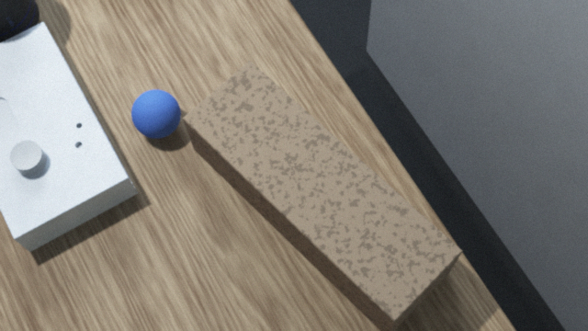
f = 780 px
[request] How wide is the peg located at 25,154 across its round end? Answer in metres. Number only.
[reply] 0.025
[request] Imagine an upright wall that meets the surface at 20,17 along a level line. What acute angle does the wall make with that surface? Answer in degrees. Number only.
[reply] 0
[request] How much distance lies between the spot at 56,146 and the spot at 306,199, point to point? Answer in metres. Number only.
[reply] 0.206
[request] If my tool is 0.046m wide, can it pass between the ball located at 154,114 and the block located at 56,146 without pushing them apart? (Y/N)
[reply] N.
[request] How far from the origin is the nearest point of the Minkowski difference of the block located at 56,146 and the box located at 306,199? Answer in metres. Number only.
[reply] 0.057
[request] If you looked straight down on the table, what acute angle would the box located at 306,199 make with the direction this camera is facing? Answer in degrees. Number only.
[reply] 40
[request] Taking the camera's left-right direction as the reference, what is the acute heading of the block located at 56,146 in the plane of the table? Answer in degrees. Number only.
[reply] 60
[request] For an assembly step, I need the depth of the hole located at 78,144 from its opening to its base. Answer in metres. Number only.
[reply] 0.005
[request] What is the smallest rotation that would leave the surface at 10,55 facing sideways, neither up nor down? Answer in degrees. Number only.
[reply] 90
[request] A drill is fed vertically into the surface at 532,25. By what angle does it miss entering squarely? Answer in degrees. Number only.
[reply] 90
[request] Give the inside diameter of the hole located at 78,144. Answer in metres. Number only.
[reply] 0.006
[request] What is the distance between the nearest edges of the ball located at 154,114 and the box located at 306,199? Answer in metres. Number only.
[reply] 0.018
